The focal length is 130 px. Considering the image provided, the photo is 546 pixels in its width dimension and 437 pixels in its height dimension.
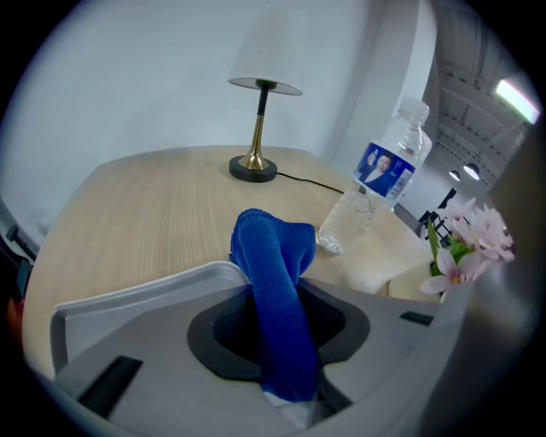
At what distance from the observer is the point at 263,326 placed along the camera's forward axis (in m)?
0.067

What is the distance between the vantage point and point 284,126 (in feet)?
1.785

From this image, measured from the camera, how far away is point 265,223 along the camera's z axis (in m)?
0.101

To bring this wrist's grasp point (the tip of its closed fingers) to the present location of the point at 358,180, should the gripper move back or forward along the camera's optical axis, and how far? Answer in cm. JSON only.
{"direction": "forward", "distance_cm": 2.0}

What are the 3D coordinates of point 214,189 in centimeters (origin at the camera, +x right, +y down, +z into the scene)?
(-12.4, -5.9, 25.2)

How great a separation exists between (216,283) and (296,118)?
28.41 inches

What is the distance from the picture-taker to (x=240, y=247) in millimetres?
96

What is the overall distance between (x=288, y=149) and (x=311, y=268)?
0.605 meters

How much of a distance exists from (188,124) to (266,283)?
1.882ft

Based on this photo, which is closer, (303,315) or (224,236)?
(303,315)

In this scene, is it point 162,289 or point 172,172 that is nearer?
point 162,289

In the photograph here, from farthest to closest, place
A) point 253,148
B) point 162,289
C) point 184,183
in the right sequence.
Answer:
point 253,148 → point 184,183 → point 162,289

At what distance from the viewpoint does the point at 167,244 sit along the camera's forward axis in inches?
5.75

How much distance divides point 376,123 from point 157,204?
103.8 centimetres

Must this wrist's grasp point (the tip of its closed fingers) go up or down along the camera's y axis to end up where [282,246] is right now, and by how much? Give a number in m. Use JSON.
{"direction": "up", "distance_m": 0.031}

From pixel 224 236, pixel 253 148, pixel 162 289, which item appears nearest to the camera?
pixel 162 289

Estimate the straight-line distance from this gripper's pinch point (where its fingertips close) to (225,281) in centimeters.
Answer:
6.4

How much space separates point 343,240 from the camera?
0.179 meters

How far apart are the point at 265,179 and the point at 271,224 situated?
23.2 centimetres

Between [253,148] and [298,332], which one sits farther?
[253,148]

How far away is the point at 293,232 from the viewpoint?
0.372 feet

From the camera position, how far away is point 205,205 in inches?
8.46

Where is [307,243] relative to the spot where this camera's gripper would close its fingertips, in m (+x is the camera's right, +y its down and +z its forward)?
(0.024, -0.030, 0.006)

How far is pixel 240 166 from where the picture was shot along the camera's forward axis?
0.984ft

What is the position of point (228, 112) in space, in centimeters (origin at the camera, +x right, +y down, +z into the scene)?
(-17.6, -41.1, 39.9)

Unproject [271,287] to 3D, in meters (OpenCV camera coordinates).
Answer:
(-0.001, 0.043, 0.075)

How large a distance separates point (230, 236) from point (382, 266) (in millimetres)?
278
